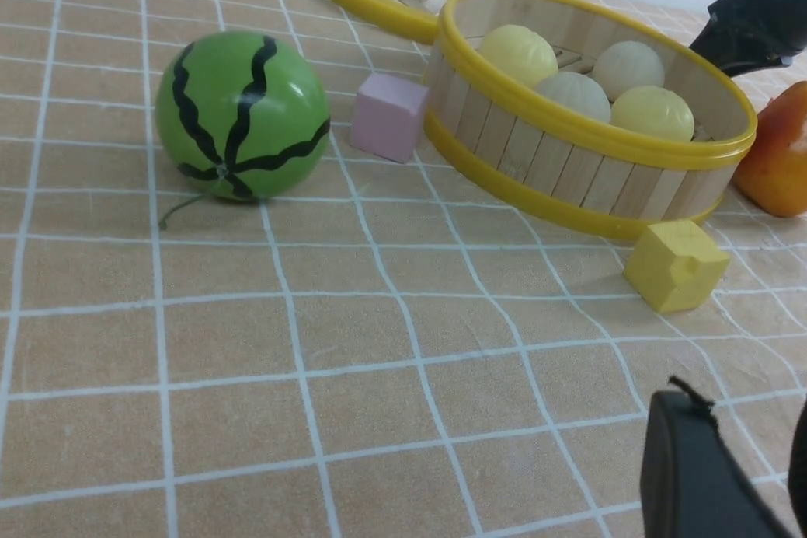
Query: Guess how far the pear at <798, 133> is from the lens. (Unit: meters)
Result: 0.469 meters.
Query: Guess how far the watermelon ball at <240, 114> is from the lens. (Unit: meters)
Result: 0.285 meters.
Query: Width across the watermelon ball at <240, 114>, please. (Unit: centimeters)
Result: 7.2 centimeters.
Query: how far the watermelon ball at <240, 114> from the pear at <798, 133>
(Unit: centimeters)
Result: 36.2 centimeters.
